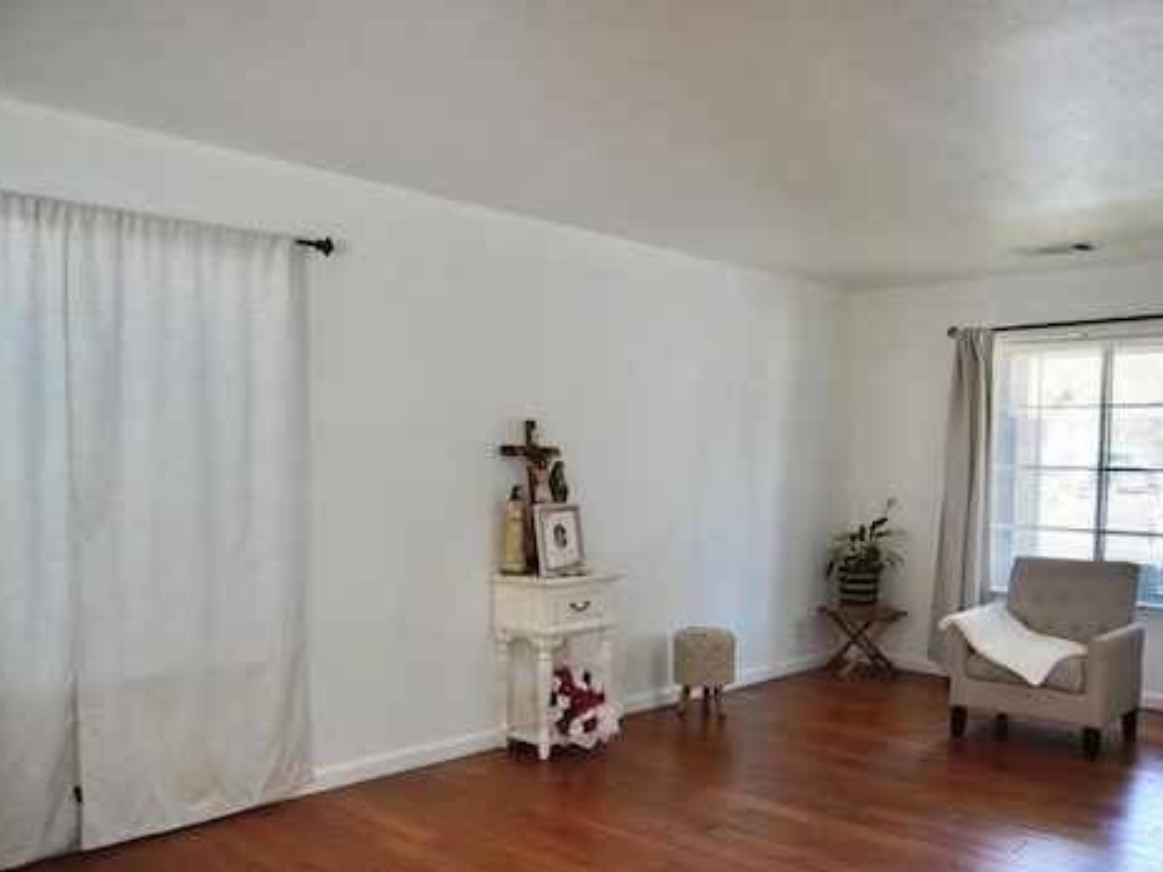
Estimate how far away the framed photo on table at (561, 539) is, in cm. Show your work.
Edge pixels: (555, 502), (561, 576)
Physical span ≈ 33.9 cm
Apparent span = √((561 − 555)² + (576 − 502)²) = 74 px
Focal length ≈ 1050 px
Depth = focal length × physical span / apparent span = 1050 × 33.9 / 74 = 481.0 cm
